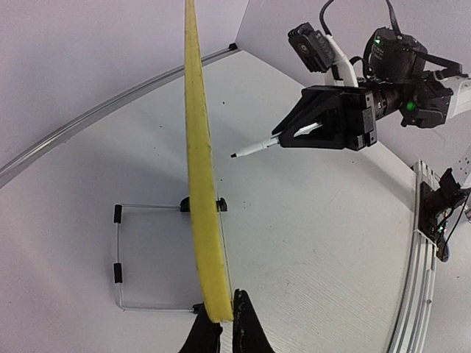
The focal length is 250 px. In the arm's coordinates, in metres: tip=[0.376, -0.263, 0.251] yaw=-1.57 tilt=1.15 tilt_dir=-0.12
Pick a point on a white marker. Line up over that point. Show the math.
White marker: pixel (272, 141)
Going straight down, the gripper lands at: (181, 328)
Offset right in the picture ~ 0.062 m
Offset up in the picture ~ 0.169 m
Picture right, in the arm's axes = (cos(yaw), sin(yaw)) = (cos(-1.57), sin(-1.57)) = (0.001, -1.000)
Picture up, in the arm's axes = (-sin(yaw), cos(yaw)) = (1.000, 0.001)
Move = offset right * picture right + offset up * picture up = 0.062 * (0.001, -1.000) + 0.169 * (1.000, 0.001) = (0.169, -0.062) m
Goal = tip + move = (0.376, -0.263) + (0.169, -0.062) = (0.545, -0.325) m
Length of the move = sqrt(0.169**2 + (-0.062)**2) = 0.180 m
Lined up before the move (within 0.02 m)? 0.180 >= 0.02, so no
